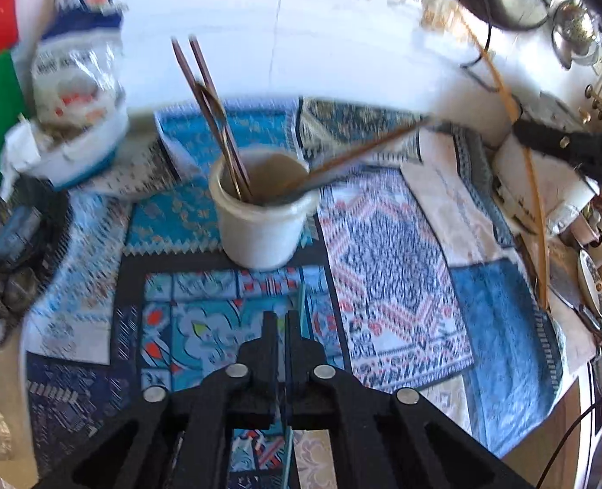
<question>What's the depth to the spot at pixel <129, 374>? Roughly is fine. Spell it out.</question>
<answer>nineteen centimetres</answer>
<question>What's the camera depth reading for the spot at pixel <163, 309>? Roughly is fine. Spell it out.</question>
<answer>twenty-three centimetres</answer>
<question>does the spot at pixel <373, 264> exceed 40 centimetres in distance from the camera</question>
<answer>no</answer>
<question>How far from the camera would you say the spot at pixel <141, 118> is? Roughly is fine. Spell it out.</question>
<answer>thirty-five centimetres</answer>
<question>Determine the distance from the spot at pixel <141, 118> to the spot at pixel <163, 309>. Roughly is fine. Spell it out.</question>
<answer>thirty-three centimetres</answer>
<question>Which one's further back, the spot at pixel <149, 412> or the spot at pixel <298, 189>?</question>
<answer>the spot at pixel <298, 189></answer>
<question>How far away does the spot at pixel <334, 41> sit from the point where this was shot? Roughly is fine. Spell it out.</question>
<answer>thirty-two centimetres</answer>
